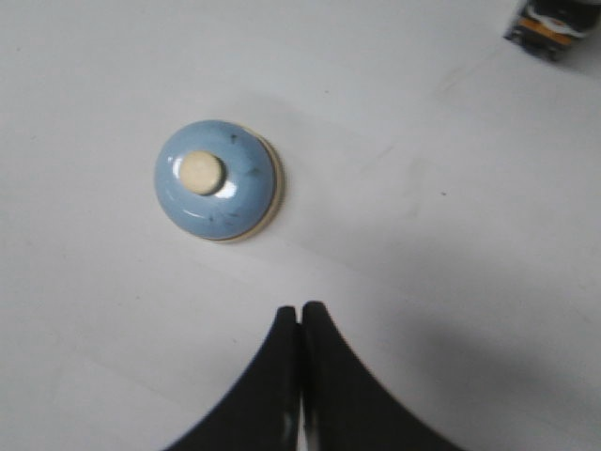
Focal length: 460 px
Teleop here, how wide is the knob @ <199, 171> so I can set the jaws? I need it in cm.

Around 2.1 centimetres.

